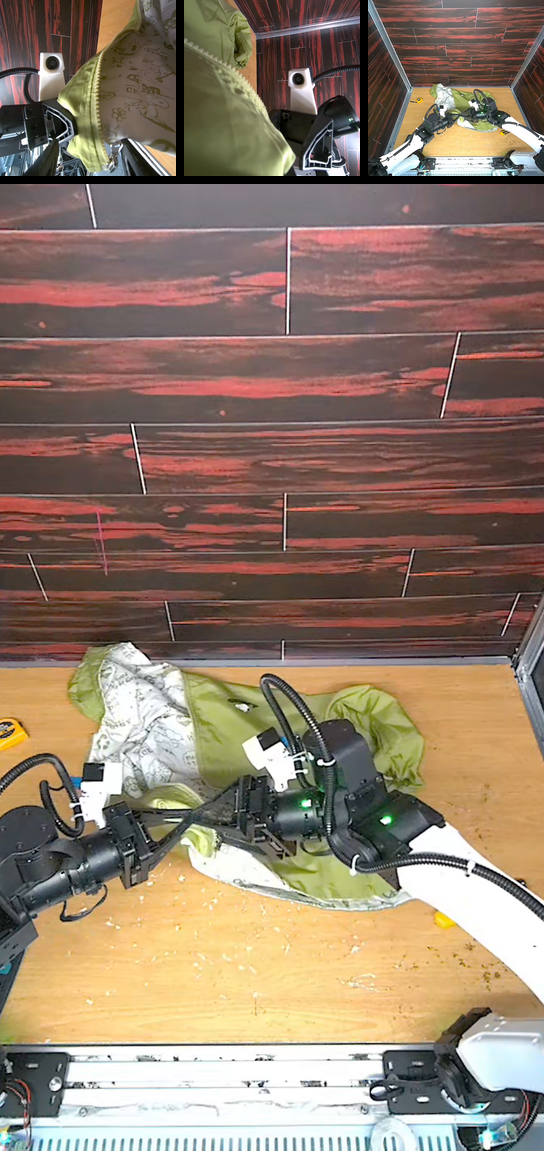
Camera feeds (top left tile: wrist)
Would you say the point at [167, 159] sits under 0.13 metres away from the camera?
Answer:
Nope
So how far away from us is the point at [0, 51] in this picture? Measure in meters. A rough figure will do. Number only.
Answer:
0.50
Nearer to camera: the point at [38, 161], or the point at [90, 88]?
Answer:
point at [38, 161]
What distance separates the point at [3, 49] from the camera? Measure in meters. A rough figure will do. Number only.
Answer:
0.50
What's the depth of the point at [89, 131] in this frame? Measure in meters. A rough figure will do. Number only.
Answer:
0.08
